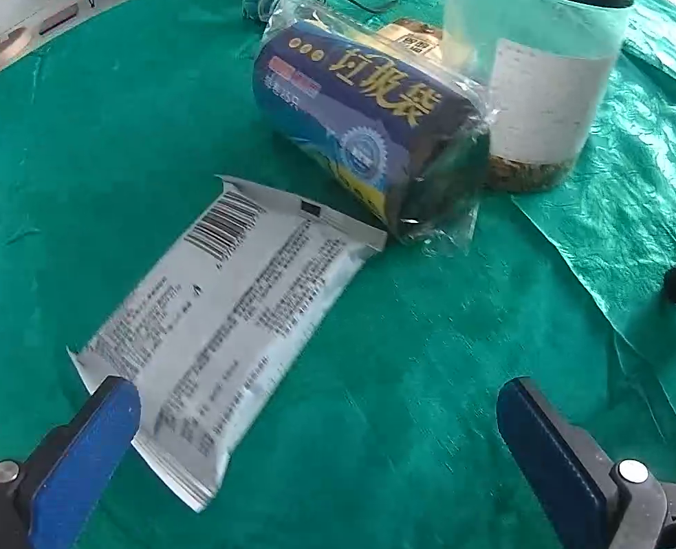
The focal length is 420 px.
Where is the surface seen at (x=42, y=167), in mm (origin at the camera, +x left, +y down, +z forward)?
(211, -75, 244)

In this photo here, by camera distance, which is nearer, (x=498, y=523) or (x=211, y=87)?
(x=498, y=523)

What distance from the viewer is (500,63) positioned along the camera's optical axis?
0.481 feet

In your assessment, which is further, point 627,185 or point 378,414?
point 627,185

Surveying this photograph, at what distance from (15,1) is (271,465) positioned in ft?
9.586

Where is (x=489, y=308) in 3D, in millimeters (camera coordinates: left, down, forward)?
(-63, 15, 170)

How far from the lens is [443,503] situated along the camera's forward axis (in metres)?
0.133

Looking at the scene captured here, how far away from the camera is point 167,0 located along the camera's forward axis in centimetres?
37.3

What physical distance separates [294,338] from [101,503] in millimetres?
109

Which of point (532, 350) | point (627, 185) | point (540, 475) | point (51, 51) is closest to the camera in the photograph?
point (540, 475)

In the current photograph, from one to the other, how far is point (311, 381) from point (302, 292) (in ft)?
0.114

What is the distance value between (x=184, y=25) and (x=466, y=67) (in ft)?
0.967

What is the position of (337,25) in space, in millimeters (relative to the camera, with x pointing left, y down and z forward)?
(-1, -121, 181)

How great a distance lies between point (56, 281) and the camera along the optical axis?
194 millimetres

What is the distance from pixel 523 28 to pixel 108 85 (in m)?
0.311

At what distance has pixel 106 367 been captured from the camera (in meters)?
0.150

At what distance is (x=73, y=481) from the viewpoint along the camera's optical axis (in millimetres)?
69

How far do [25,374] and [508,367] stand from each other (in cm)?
22.4

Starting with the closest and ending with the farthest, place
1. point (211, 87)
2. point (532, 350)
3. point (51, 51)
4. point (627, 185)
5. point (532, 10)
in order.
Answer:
1. point (532, 10)
2. point (532, 350)
3. point (627, 185)
4. point (211, 87)
5. point (51, 51)

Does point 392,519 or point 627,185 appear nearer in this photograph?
point 392,519

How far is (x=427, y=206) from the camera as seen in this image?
166mm

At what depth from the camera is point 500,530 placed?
0.411ft

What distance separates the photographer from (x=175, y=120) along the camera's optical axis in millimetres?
252
